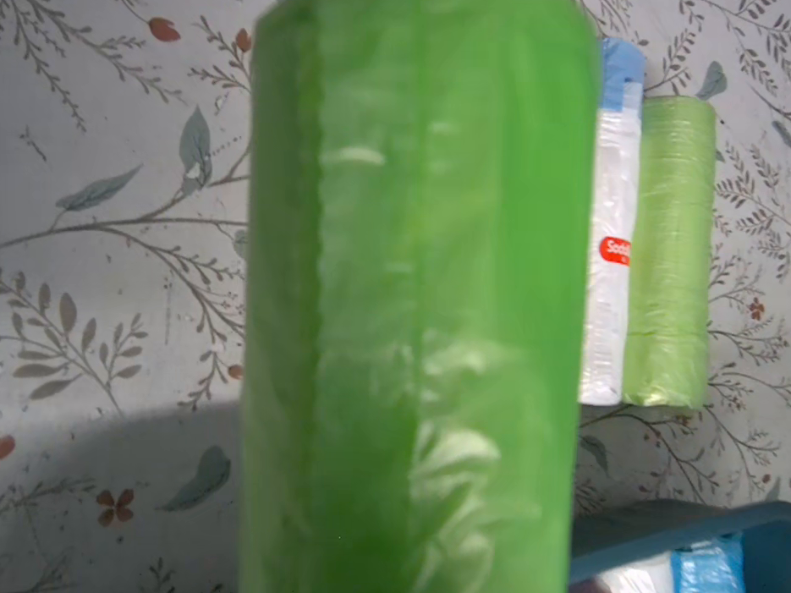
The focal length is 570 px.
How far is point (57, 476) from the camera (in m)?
0.18
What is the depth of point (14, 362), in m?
0.18
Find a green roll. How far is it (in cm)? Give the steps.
Position in the image: (664, 359)
Opposite edges: (664, 405), (679, 96)
Size in pixels = √((679 − 664)² + (405 − 96)²) = 309 px
Real size ≈ 12.8 cm
Depth = focal length × real size ÷ size in pixels = 570 × 12.8 ÷ 309 = 23.6 cm
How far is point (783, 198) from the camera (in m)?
0.37
